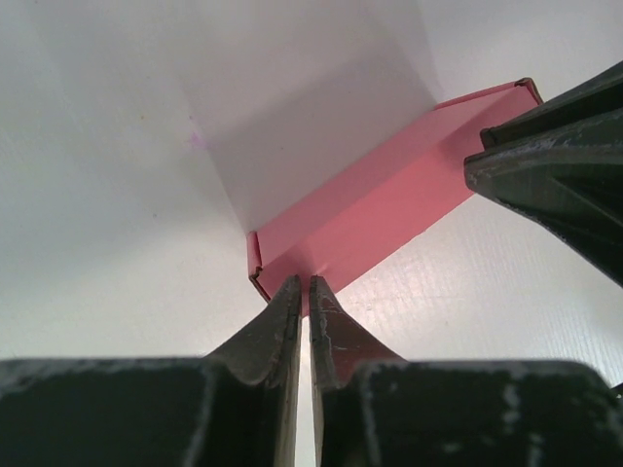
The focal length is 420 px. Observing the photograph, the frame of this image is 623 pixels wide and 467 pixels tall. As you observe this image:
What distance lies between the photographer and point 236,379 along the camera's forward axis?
0.04 metres

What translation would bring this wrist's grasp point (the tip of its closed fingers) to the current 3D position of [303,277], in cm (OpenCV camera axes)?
(0.0, -0.2, 0.1)

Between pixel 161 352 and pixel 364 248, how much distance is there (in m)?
0.14

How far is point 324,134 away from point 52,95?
0.14 metres

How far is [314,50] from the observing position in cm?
21.9

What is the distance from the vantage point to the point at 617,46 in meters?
0.25

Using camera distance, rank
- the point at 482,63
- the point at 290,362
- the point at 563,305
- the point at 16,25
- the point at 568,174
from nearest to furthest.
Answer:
the point at 290,362 < the point at 568,174 < the point at 16,25 < the point at 482,63 < the point at 563,305

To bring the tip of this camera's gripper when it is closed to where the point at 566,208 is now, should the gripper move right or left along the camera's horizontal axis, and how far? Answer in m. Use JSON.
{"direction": "right", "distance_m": 0.076}

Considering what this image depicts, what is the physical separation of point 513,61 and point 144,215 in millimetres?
222

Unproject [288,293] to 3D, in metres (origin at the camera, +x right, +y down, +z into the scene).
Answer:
(-0.007, 0.018, 0.122)

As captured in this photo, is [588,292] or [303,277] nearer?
[303,277]

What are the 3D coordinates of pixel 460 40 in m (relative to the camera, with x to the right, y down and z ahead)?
(0.083, -0.107, 0.231)

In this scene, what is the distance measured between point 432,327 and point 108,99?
22.0 cm

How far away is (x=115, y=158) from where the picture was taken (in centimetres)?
21.1

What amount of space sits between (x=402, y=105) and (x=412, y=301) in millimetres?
113

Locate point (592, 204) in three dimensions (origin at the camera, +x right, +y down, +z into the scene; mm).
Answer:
(73, -7, 109)

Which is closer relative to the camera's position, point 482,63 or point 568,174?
point 568,174

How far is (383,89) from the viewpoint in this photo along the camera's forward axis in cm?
22.8

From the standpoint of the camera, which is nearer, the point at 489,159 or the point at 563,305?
the point at 489,159

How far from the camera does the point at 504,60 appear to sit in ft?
0.78

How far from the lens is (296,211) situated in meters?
0.20

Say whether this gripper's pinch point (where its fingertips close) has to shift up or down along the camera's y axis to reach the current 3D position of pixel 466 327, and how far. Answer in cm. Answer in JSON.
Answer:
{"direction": "down", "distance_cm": 4.0}

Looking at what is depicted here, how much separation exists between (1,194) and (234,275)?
0.12 metres

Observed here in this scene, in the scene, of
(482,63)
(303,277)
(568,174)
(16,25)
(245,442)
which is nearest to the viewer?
(245,442)

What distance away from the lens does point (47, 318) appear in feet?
0.71

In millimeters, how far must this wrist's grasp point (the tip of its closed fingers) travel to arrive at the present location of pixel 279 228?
48

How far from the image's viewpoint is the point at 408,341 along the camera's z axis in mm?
254
